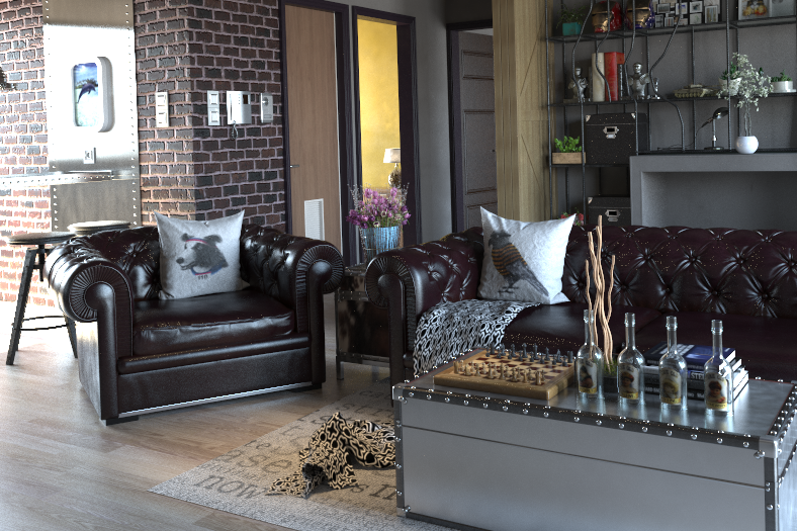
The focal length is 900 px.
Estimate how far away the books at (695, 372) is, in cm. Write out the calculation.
Opposite edges: (646, 374), (741, 363)
Physical size ~ 32.4 cm
Apparent size = sqrt((741 - 646)**2 + (374 - 363)**2) = 96 px
Depth = focal length * physical size / apparent size = 900 * 32.4 / 96 = 303.8 cm
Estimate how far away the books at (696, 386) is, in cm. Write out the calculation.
Opposite edges: (644, 387), (748, 382)
Physical size ~ 35.0 cm
Apparent size = sqrt((748 - 644)**2 + (387 - 382)**2) = 104 px
Depth = focal length * physical size / apparent size = 900 * 35.0 / 104 = 302.9 cm
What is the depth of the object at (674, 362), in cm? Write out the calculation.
Opposite edges: (673, 315), (672, 409)
Physical size ~ 29.3 cm
Apparent size = sqrt((673 - 672)**2 + (409 - 315)**2) = 94 px
Depth = focal length * physical size / apparent size = 900 * 29.3 / 94 = 280.5 cm
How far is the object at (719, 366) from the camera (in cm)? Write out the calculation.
Opposite edges: (718, 319), (718, 412)
Physical size ~ 28.5 cm
Apparent size = 412 - 319 = 93 px
Depth = focal length * physical size / apparent size = 900 * 28.5 / 93 = 275.8 cm
